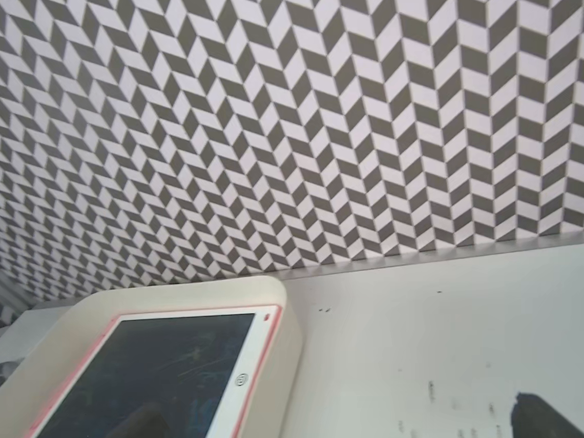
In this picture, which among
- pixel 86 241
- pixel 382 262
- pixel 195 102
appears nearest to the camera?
pixel 195 102

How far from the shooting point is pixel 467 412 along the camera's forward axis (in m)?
0.302

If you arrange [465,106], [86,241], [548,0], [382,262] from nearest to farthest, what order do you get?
[548,0], [465,106], [382,262], [86,241]

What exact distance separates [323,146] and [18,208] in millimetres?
534

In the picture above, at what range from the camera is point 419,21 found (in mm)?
319

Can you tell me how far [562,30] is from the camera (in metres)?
0.300

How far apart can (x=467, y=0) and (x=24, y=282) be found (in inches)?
34.99

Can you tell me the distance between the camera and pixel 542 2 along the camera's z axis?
11.47 inches

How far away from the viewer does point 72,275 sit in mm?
686

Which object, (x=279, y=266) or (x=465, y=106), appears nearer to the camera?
(x=465, y=106)

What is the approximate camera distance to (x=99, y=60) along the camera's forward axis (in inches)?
15.79

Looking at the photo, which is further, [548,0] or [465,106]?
[465,106]

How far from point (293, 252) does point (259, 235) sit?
55 mm

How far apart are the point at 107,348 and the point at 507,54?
545 millimetres

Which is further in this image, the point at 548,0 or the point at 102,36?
the point at 102,36

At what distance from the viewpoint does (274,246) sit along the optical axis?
0.522m

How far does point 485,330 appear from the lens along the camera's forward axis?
355mm

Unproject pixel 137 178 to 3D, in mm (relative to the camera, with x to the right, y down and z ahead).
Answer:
(-219, -54, 499)

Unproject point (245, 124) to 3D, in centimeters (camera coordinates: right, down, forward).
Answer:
(-5.4, -10.5, 41.3)

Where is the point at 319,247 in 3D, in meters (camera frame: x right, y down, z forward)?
(0.042, 0.040, 0.506)

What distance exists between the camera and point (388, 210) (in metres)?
0.443

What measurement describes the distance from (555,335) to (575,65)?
0.792 ft

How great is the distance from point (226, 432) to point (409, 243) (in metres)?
0.309
